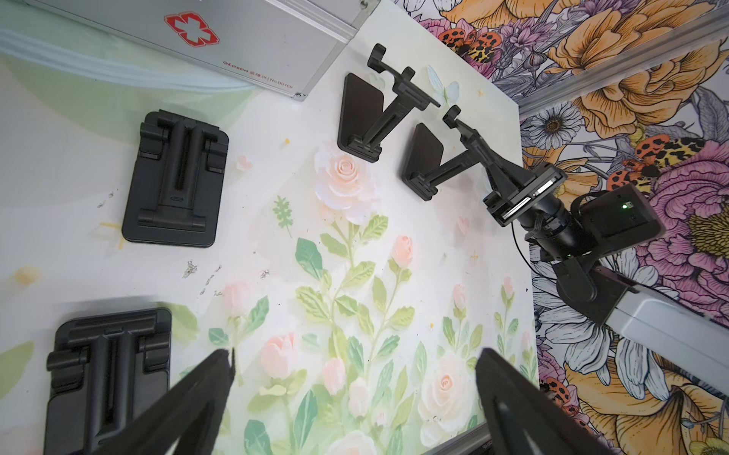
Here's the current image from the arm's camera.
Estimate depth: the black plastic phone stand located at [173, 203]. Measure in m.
Its depth is about 0.222 m.
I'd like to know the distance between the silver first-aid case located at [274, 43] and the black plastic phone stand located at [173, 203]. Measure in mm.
Best guess: 167 mm.
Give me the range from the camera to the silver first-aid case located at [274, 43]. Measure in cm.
That's 24.4 cm.
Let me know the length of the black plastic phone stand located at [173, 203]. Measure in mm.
Best guess, 109 mm.
